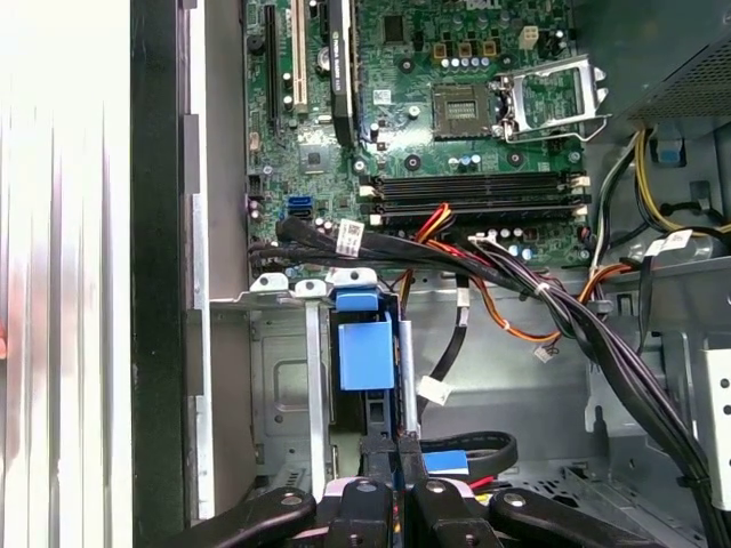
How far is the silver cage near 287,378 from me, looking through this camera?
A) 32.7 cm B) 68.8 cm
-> A
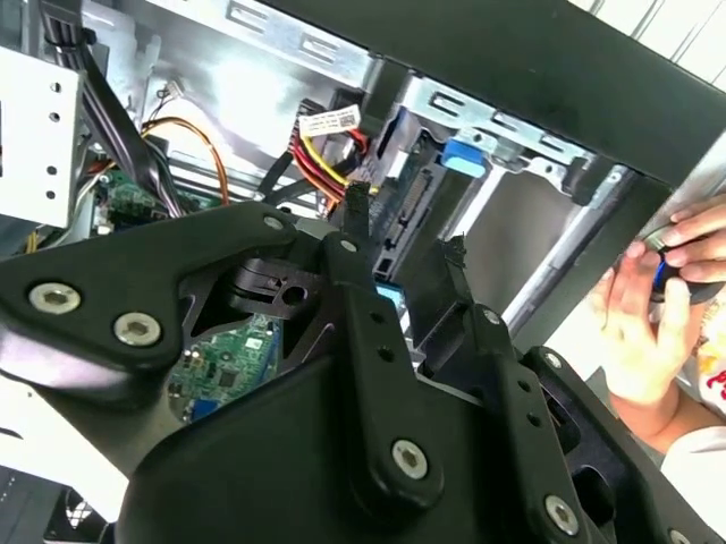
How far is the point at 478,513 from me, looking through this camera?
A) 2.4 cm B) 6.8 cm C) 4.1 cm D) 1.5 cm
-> B
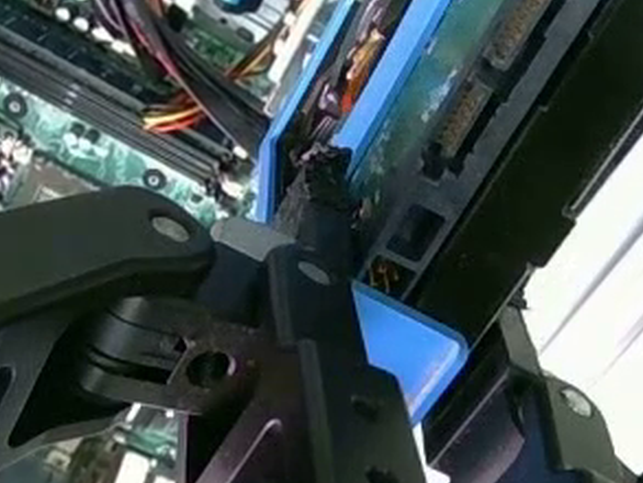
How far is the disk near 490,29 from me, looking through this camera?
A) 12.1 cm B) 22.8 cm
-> A
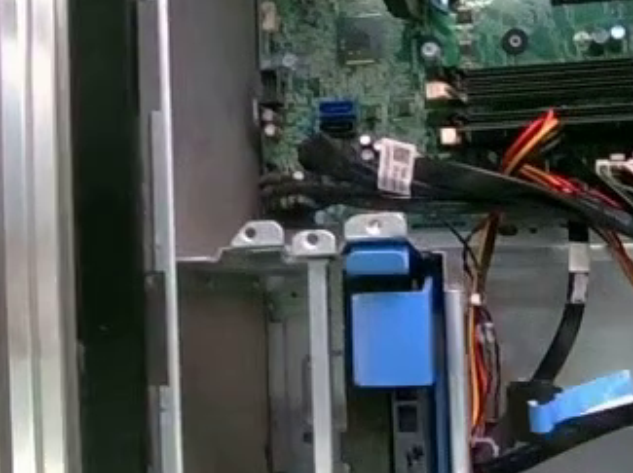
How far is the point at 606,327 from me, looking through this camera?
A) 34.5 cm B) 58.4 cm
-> A
